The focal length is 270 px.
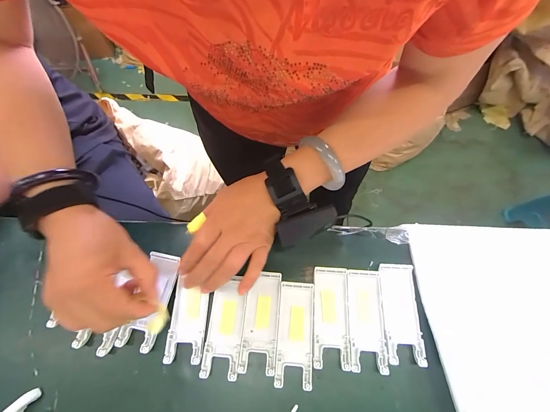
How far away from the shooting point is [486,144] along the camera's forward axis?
4.274 feet

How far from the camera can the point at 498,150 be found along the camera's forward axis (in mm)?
1273

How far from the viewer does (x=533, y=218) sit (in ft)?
3.38

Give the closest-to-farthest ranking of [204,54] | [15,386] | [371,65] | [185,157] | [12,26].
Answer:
[371,65] < [204,54] < [12,26] < [15,386] < [185,157]

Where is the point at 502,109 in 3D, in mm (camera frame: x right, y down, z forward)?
(1077, -457, 1291)

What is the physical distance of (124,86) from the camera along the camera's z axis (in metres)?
1.44

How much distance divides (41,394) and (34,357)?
0.04 metres

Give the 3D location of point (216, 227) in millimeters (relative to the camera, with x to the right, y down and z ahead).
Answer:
(-63, 23, 293)

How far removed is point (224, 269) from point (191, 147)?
2.042ft

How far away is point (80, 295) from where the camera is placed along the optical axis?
0.22m

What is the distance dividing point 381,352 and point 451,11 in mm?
313

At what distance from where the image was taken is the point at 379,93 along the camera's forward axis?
0.28 meters

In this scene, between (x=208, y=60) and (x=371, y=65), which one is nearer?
(x=371, y=65)

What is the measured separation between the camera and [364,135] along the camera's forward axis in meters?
0.28

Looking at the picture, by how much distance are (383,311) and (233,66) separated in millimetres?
299

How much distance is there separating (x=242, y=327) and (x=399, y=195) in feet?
3.48

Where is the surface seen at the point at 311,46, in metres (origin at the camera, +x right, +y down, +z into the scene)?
(0.028, -0.119, 0.204)

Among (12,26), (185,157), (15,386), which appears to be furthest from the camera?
(185,157)

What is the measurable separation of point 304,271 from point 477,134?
4.799ft

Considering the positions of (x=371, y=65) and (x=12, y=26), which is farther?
(x=12, y=26)

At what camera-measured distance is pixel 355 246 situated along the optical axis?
0.35 metres

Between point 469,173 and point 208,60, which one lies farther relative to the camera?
point 469,173

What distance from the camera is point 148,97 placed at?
4.628 feet
